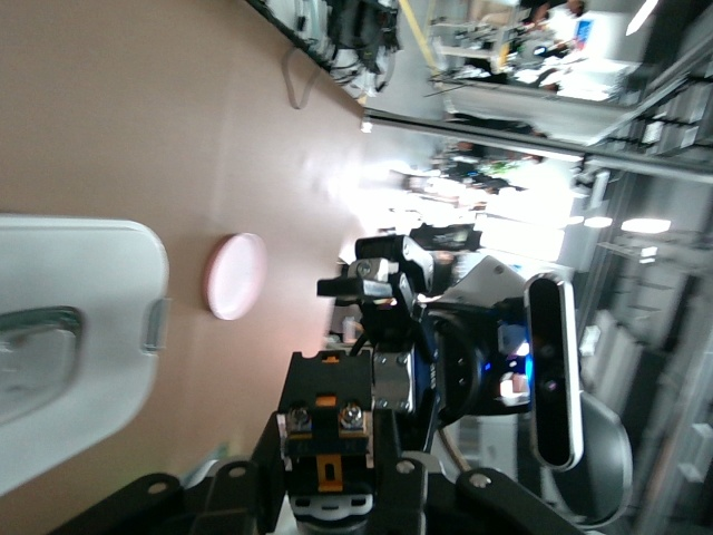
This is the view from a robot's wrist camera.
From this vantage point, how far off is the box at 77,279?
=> Its depth is about 39.0 cm.
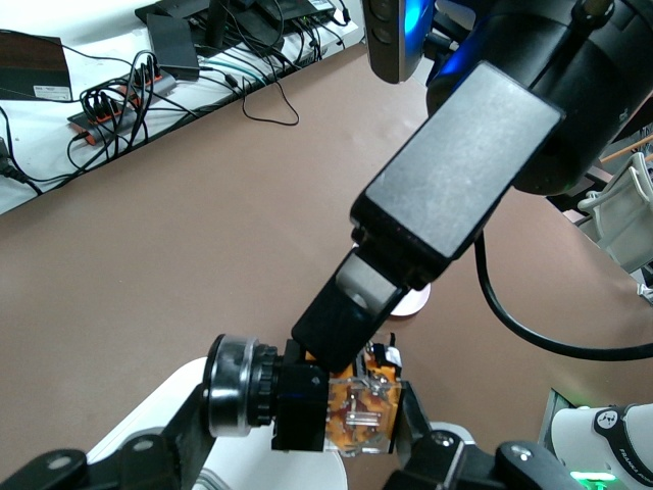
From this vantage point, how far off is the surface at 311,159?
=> Its depth is about 90.1 cm.
